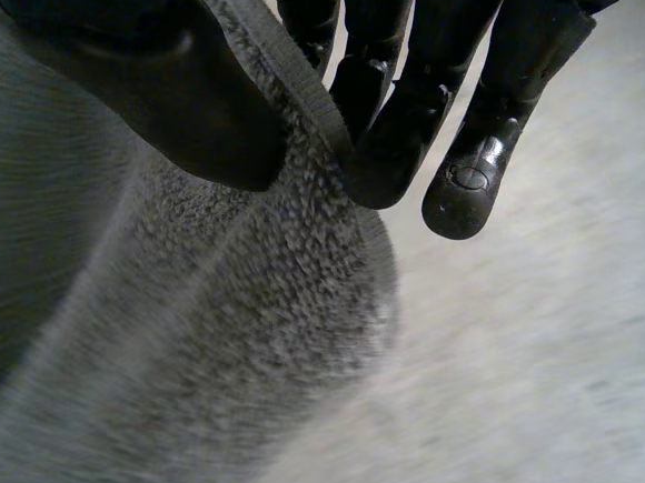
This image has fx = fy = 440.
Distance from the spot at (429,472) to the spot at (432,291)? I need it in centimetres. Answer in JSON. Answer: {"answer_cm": 24.2}
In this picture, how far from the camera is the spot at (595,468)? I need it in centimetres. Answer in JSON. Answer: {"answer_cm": 58.3}
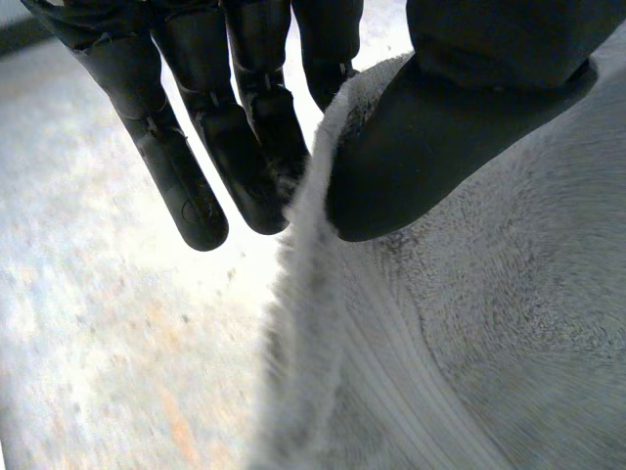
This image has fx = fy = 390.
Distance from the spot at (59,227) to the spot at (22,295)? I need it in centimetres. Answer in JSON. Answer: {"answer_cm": 14.4}
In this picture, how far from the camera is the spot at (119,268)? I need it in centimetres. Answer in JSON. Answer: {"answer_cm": 69.2}
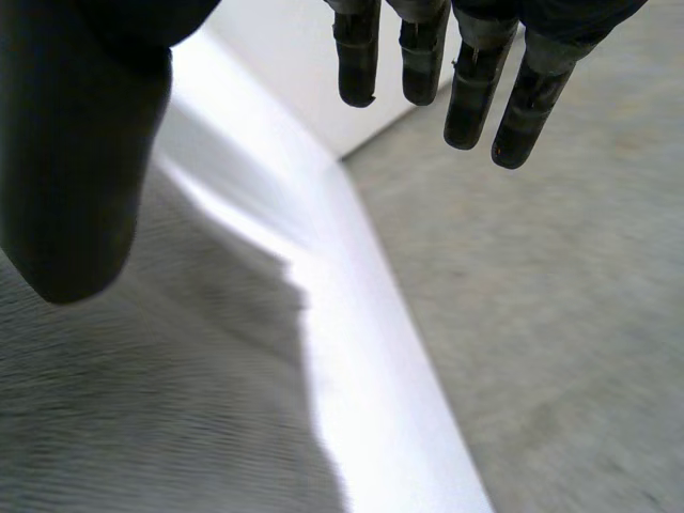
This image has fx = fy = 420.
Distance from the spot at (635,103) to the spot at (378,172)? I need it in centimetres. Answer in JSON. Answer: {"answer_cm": 42.8}
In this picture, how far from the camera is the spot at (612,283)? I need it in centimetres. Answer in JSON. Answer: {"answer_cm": 54.9}
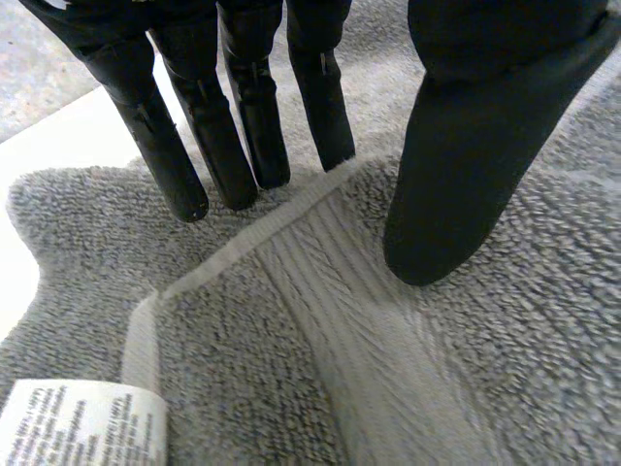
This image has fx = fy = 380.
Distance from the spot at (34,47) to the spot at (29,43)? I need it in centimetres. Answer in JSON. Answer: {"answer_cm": 0.6}
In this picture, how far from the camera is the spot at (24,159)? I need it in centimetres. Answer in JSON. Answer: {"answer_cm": 41.9}
